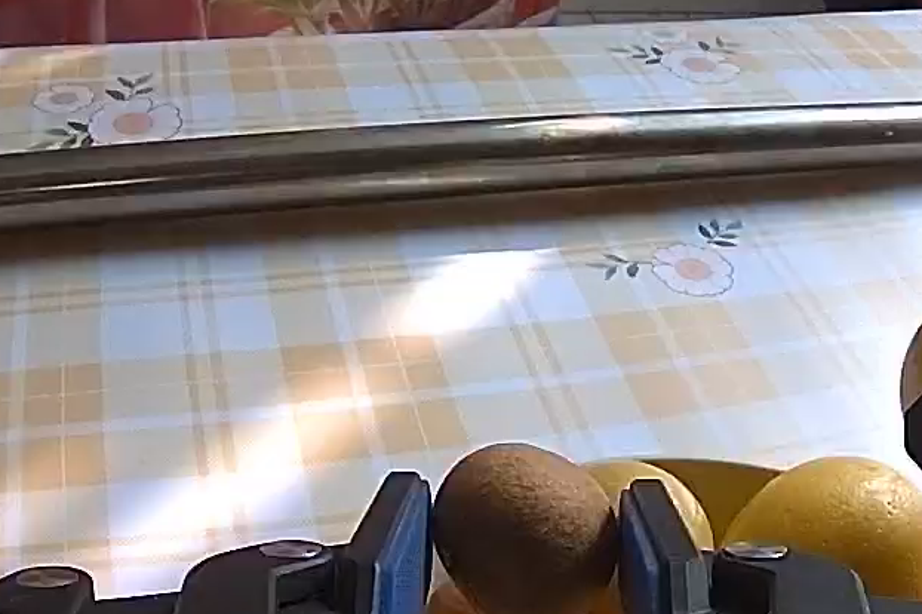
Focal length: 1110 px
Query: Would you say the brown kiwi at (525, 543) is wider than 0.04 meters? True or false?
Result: false
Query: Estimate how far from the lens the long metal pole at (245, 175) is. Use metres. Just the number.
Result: 0.374
